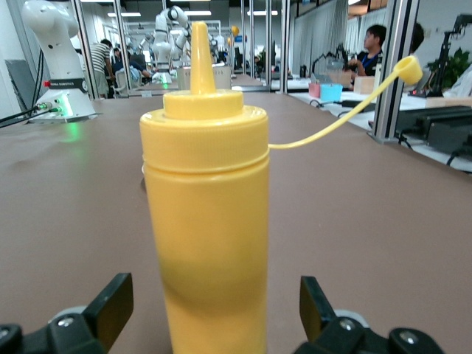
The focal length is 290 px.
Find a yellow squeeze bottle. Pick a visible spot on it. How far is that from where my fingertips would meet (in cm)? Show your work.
Where the fingertips would meet: at (219, 282), depth: about 16.4 cm
Yellow squeeze bottle: at (206, 221), depth: about 12.2 cm
Forward = object depth - fingertip depth = 12.2 - 16.4 = -4.2 cm
Right of the fingertips: about -0.2 cm
Down from the fingertips: about -4.1 cm
Straight-line distance = sqrt(forward^2 + right^2 + down^2) = sqrt((-4.2)^2 + (-0.2)^2 + (-4.1)^2) = 5.9 cm
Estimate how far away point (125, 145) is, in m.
0.711
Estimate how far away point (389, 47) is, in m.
0.635
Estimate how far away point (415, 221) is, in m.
0.342
